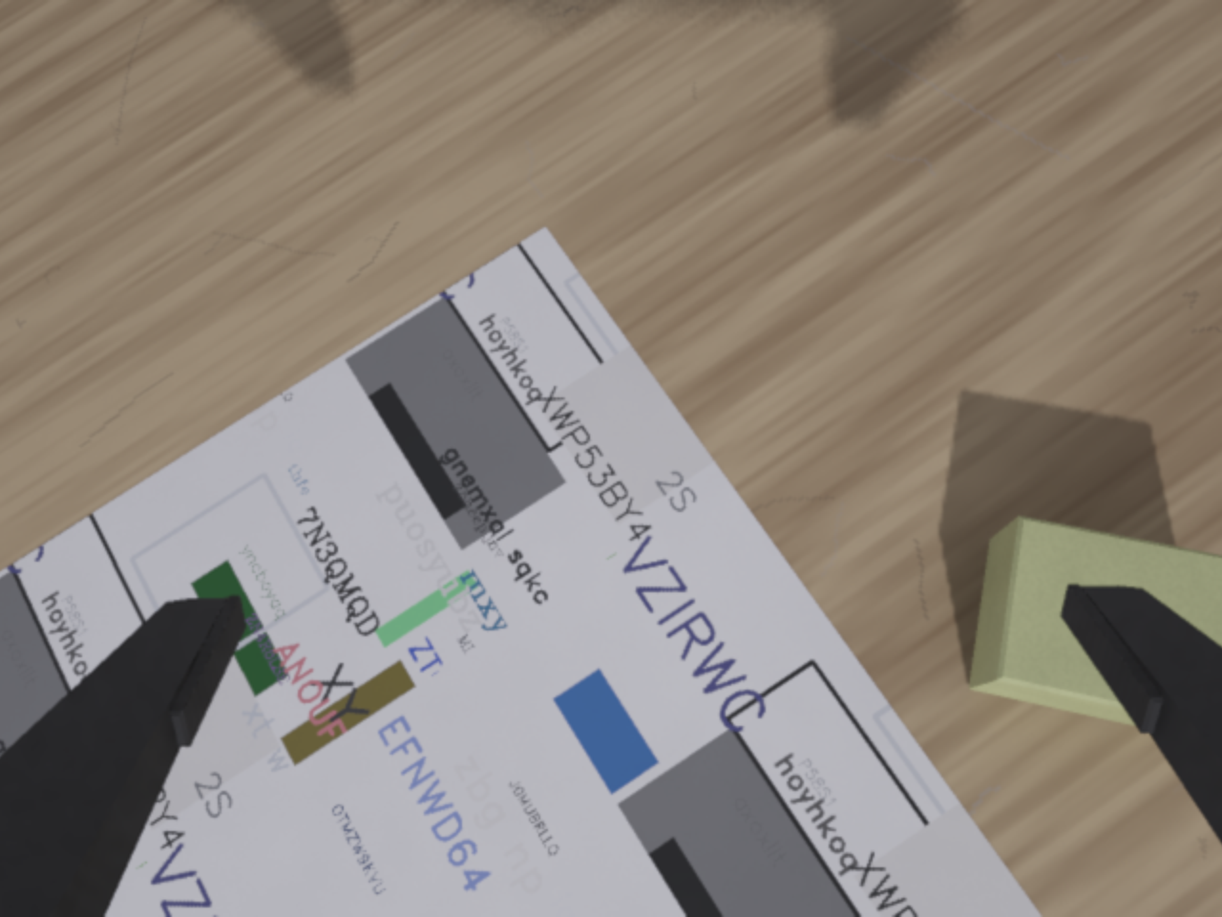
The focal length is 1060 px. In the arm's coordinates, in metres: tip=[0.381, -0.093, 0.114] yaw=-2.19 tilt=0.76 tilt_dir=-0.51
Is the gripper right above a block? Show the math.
Block: pixel (1032, 600)
Spot straight below the gripper: (675, 667)
Offset right in the image ≈ 0.064 m
Offset up in the image ≈ 0.008 m
Image right, in the arm's axes = (cos(yaw), sin(yaw)) = (cos(-2.19), sin(-2.19)) = (-0.580, -0.814)
Image up, in the arm's axes = (-sin(yaw), cos(yaw)) = (0.814, -0.580)
Move = offset right * image right + offset up * image up = 0.064 * (-0.580, -0.814) + 0.008 * (0.814, -0.580) = (-0.031, -0.057) m
Target = tip + move = (0.381, -0.093) + (-0.031, -0.057) = (0.350, -0.150) m
Length of the move = sqrt((-0.031)^2 + (-0.057)^2) = 0.065 m
Lined up (within 0.02 m)? 0.065 >= 0.02, so no
